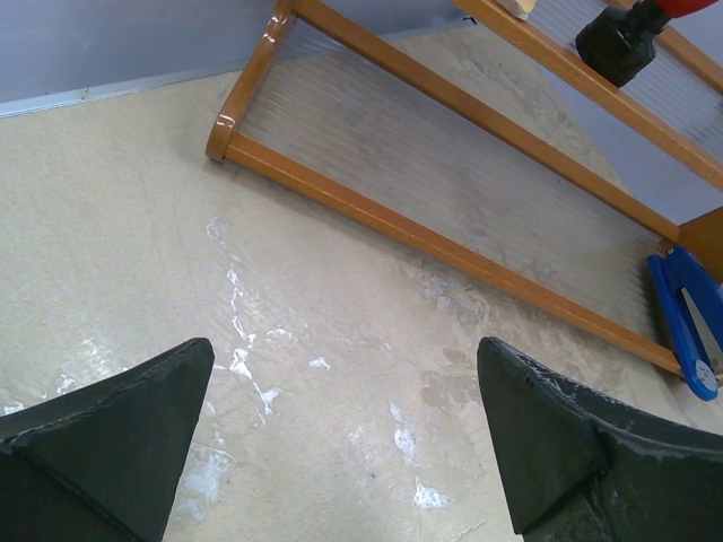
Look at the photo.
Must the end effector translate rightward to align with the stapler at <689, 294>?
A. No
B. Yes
B

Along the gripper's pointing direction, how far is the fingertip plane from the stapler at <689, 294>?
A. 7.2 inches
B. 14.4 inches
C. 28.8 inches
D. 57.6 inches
A

